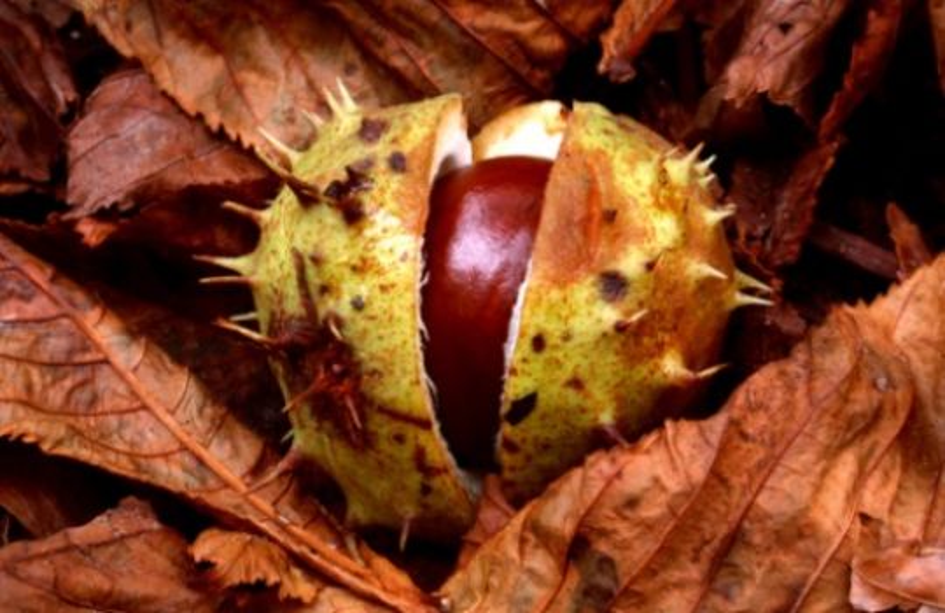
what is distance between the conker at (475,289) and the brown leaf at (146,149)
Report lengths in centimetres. 5.5
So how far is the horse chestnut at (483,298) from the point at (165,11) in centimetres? 6.4
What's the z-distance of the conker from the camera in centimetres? 21.1
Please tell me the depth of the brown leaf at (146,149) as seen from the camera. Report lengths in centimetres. 24.5
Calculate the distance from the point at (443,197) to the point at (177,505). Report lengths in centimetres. 4.6
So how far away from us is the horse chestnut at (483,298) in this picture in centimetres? 21.0
